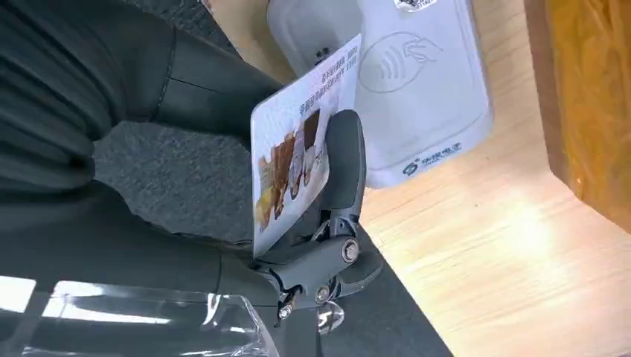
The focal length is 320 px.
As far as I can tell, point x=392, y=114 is 174 millimetres from the camera.
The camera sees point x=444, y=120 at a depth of 178 millimetres.
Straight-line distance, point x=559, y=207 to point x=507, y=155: 86 millimetres.
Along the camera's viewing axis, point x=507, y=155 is 230 millimetres out.
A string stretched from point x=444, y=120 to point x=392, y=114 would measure 30 millimetres.
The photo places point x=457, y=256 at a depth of 288 millimetres.
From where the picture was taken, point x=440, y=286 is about 310 millimetres away.
